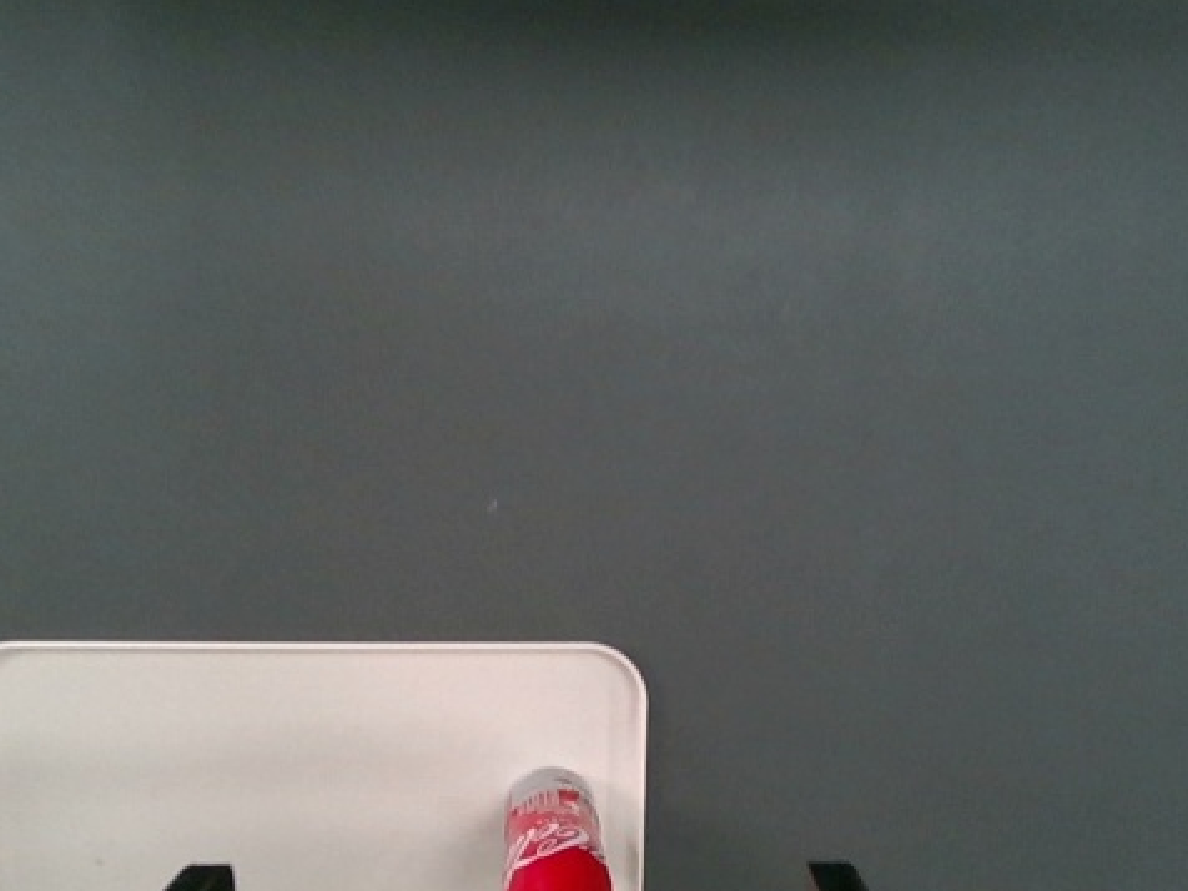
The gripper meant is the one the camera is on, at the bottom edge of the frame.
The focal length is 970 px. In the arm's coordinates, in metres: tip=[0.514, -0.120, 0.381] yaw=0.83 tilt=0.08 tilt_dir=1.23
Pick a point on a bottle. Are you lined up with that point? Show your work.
Bottle: pixel (557, 887)
Spot straight below the gripper: (507, 580)
Offset right in the picture ≈ 0.019 m
Offset up in the picture ≈ -0.126 m
Picture right, in the arm's axes = (cos(yaw), sin(yaw)) = (cos(0.83), sin(0.83)) = (0.675, 0.738)
Picture up, in the arm's axes = (-sin(yaw), cos(yaw)) = (-0.738, 0.675)
Move = offset right × picture right + offset up × picture up = 0.019 × (0.675, 0.738) + (-0.126) × (-0.738, 0.675) = (0.106, -0.071) m
Goal = tip + move = (0.514, -0.120) + (0.106, -0.071) = (0.620, -0.191) m
Length of the move = √(0.106² + (-0.071)²) = 0.128 m
Lined up (within 0.02 m)? 0.128 ≥ 0.02, so no
